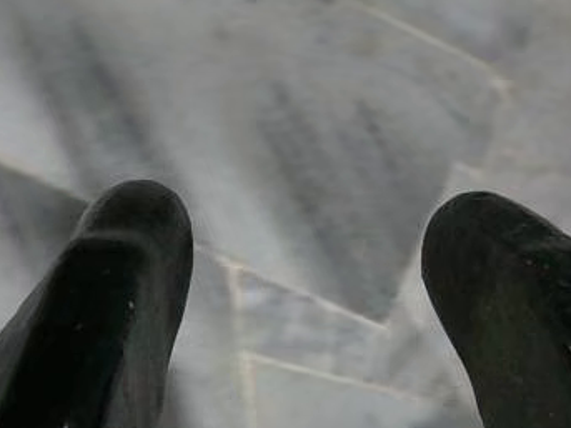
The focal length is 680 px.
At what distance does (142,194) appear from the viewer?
0.092 meters

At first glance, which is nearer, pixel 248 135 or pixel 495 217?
pixel 495 217

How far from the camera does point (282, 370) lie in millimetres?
675

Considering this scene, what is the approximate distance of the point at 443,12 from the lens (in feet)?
2.588

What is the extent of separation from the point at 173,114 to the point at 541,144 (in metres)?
0.430

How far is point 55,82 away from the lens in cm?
65.2

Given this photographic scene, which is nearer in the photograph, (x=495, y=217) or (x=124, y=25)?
(x=495, y=217)

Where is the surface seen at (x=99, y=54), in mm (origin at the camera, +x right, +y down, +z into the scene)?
(-188, -162, 666)

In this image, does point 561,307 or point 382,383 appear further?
point 382,383

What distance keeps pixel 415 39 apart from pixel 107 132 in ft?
1.205

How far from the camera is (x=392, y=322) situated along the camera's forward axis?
0.709m

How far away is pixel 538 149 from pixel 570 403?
0.780 m

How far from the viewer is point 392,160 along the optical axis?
2.400ft

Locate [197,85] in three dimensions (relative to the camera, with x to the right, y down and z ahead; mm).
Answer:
(-90, -133, 687)

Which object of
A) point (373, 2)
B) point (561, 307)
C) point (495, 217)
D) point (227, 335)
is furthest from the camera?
point (373, 2)

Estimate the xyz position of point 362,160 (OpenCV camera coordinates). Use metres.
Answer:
(0.083, -0.058, 0.722)

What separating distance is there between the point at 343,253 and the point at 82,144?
28.6 cm

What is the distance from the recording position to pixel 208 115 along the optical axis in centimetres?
68.5

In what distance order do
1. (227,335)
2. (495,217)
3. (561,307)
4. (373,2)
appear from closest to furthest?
(561,307)
(495,217)
(227,335)
(373,2)

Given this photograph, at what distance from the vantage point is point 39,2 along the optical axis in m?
0.665

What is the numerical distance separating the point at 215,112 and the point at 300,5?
165 millimetres

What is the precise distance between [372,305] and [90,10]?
16.56 inches

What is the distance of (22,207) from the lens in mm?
631
